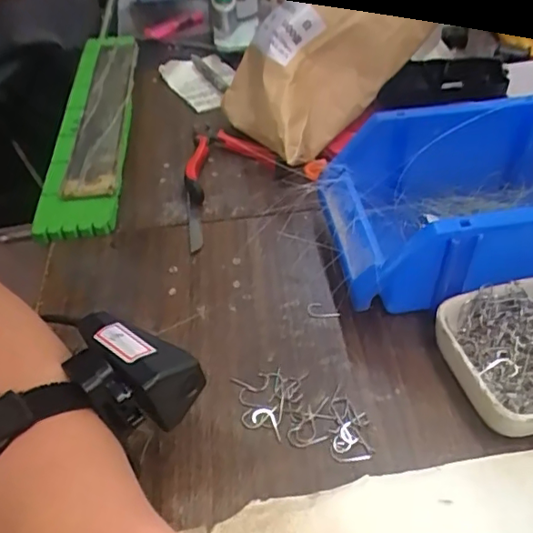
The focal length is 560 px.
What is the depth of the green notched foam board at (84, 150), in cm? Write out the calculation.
Endpoints: (120, 37), (70, 237)
Physical span ≈ 19.9 cm
Apparent span = √((120 - 70)² + (237 - 37)²) = 206 px
Distance = focal length × physical span / apparent span = 560 × 19.9 / 206 = 54.1 cm
